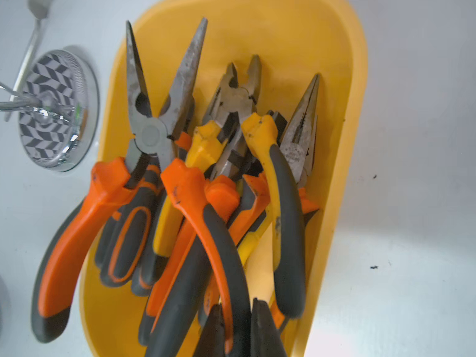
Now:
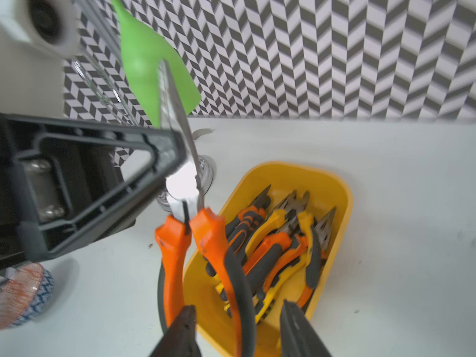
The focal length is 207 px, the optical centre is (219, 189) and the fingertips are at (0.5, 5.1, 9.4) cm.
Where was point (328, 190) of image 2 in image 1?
[301, 34]
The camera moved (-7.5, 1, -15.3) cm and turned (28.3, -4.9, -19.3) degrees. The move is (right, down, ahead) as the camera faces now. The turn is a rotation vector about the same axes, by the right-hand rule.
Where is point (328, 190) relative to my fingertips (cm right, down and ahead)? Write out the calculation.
Match in image 1: (301, 34)
Lens distortion: small
Corrected for the turn = (301, 34) rotated by (-28.3, 4.9, 19.3) degrees = (331, 185)
Shift in y = 185 - 190 = -5 px, too small to triangulate
Estimated depth ~ 29.9 cm
Right of the camera = (x - centre x) * depth / focal length = (328 - 219) * 29.9 / 207 = 15.7 cm
Down from the camera = (y - centre y) * depth / focal length = (190 - 189) * 29.9 / 207 = 0.1 cm
From the fingertips = (right, down, depth) - fingertips = (15.7, 0.1, 29.9) - (0.5, 5.1, 9.4) = (15.2, -5.0, 20.5) cm
Between the fingers? no
